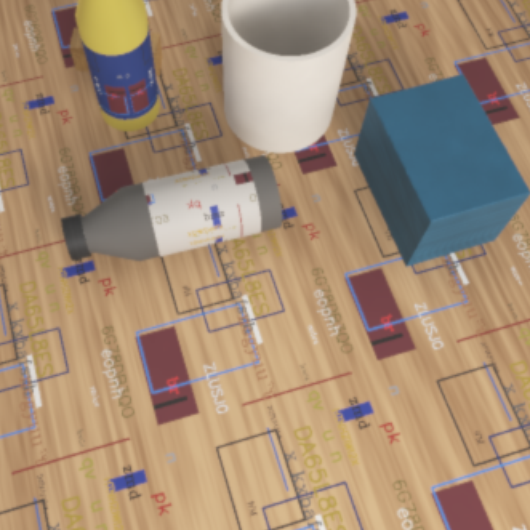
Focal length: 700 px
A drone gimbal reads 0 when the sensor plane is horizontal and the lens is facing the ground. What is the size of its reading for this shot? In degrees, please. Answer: 25 deg
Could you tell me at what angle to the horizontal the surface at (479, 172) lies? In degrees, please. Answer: 0 deg
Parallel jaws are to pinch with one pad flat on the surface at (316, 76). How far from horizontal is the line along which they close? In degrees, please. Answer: 1 deg
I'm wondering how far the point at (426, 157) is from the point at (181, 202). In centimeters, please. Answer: 16.1 centimeters
